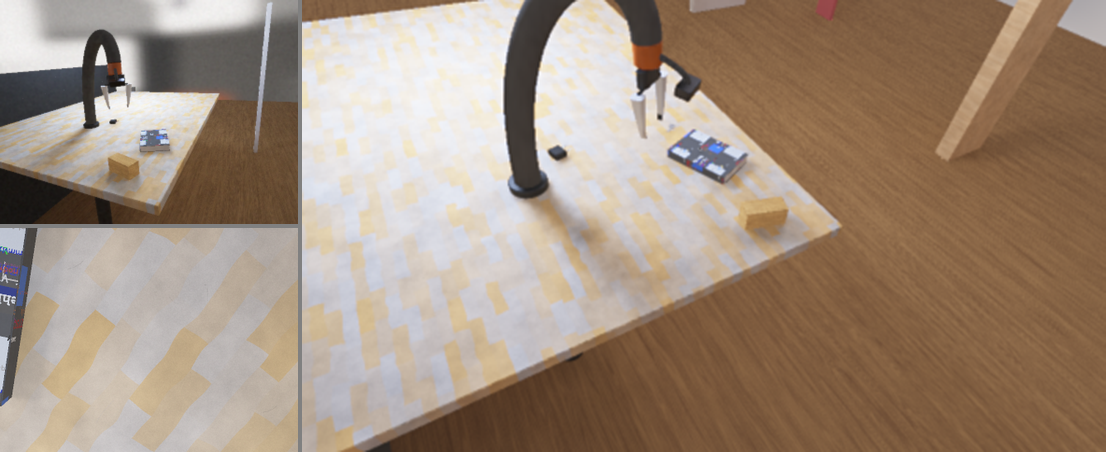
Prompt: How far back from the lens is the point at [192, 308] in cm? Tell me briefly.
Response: The depth is 25.9 centimeters.

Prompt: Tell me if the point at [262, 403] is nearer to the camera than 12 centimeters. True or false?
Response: False

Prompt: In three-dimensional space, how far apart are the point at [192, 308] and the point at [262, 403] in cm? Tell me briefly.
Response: Somewhere around 10.2 centimeters.

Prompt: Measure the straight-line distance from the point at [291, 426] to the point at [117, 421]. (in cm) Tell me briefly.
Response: Close to 15.0 centimeters.

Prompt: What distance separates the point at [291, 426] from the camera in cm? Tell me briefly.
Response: Around 28.1 centimeters.

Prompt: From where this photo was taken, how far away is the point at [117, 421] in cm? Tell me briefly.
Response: Close to 26.5 centimeters.

